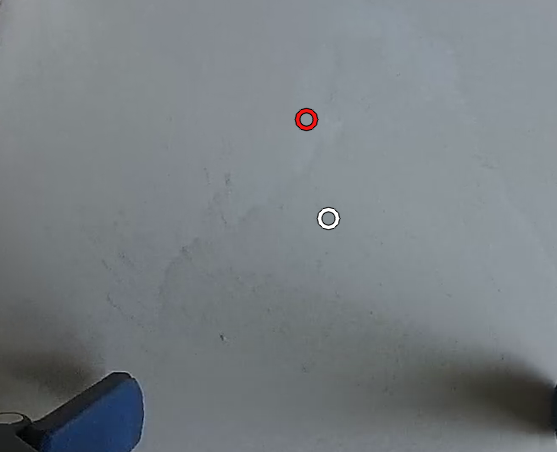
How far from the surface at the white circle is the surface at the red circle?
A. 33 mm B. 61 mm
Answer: A
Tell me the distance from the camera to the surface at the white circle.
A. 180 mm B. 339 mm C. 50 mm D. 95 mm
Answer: A
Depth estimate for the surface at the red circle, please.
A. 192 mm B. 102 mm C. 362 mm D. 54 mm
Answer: A
